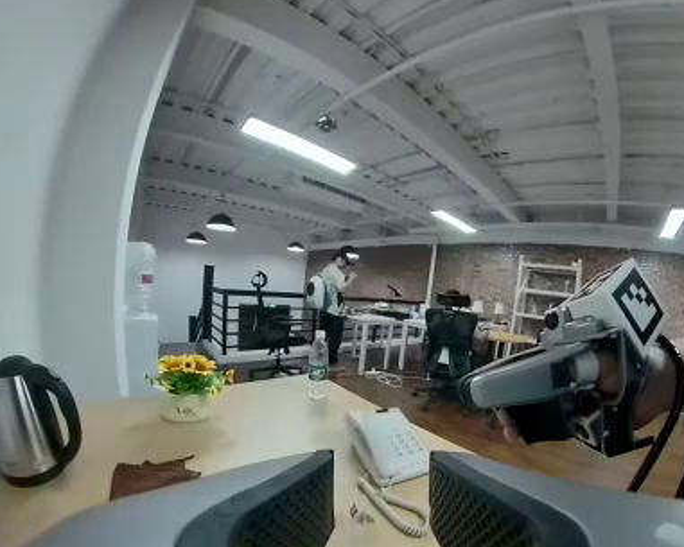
Question: Would you say point (266,370) or point (315,232) is farther from the camera?
Answer: point (315,232)

Question: Of the two, point (142,169) and point (359,135), which is closest to the camera?
Answer: point (359,135)

Question: How far does point (234,144) lie from the point of view of this shot, in metres? Roughly is fine. Digits only.
Answer: 3.2

Question: Find the distance between point (456,216) and the camera. Use metres. Roughly is fine. Digits only.
Answer: 4.4

Question: Depth to point (580,262), please. Use metres. Roughly is fine. Digits only.
Answer: 3.4

Question: Length of the straight line joining point (266,370) and point (359,135), in metres? Roughly is fine. Digits only.
Answer: 3.0

